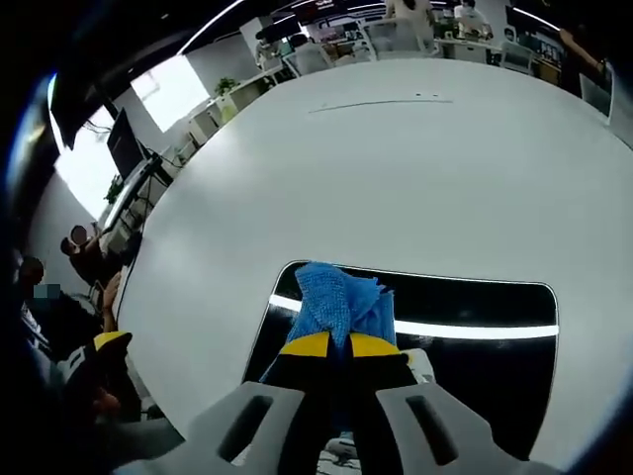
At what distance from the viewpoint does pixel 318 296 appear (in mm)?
114

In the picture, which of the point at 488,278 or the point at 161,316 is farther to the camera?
the point at 161,316

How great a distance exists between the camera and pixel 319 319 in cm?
10.7

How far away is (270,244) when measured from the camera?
20.7 centimetres

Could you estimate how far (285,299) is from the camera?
163mm

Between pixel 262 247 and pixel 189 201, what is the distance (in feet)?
0.92

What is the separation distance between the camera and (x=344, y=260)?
0.17 m

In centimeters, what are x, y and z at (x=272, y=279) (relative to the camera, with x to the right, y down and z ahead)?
(-5.0, 3.5, 18.2)

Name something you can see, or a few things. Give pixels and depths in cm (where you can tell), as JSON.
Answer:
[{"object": "table", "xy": [396, 178], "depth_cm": 20.2}, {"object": "mirror", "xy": [475, 346]}, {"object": "cleaning cloth", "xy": [336, 301], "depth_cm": 11.0}]

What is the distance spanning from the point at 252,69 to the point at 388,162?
521.3 centimetres

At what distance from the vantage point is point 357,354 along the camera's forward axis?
0.08 m

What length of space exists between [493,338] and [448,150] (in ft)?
0.68

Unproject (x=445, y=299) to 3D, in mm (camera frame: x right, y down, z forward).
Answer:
(80, 40, 121)

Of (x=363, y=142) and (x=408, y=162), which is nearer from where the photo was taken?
(x=408, y=162)

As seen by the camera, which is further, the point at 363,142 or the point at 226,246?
the point at 363,142

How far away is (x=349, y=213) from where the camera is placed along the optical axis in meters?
0.20

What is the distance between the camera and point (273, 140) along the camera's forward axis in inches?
14.45

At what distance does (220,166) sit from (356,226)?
14.53 inches
